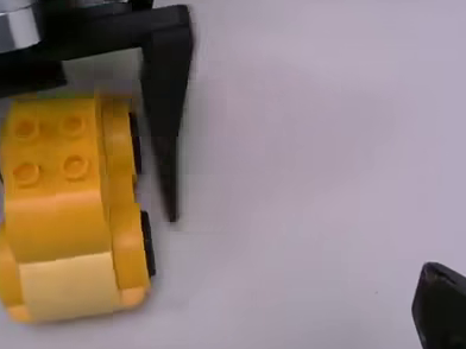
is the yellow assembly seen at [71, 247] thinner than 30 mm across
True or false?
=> false
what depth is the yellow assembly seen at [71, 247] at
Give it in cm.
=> roughly 15.9 cm
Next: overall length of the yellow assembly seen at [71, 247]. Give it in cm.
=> roughly 8.1 cm
